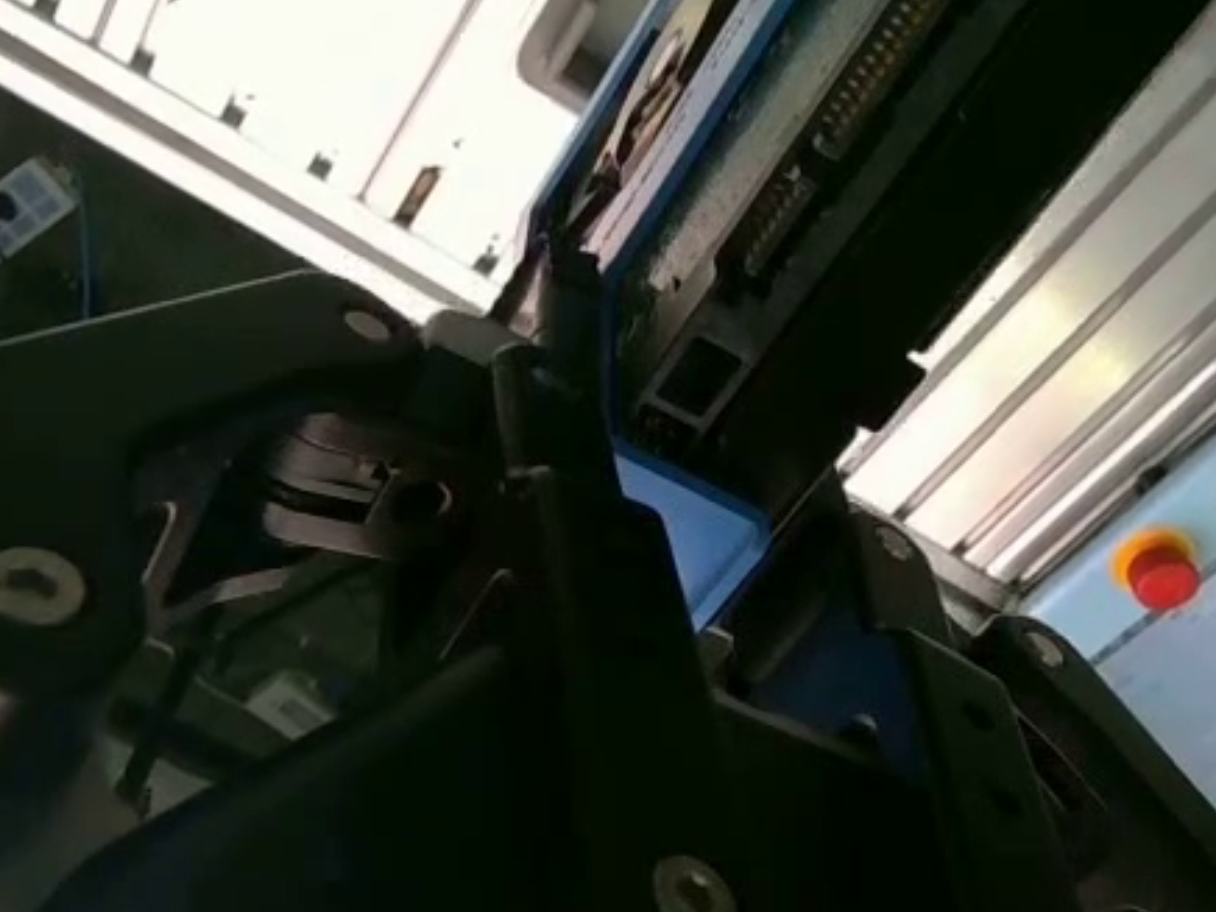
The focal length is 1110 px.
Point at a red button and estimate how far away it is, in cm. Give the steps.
Position in the image: (1153, 575)
Edge pixels: (1142, 530), (1168, 609)
Span in pixels = sqrt((1168 - 1142)^2 + (609 - 530)^2) = 83 px
Real span: about 3.8 cm
Depth = focal length * real span / span in pixels = 1110 * 3.8 / 83 = 50.8 cm
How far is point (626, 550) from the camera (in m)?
0.091
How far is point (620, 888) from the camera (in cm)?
6.3
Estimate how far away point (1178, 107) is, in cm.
44.2
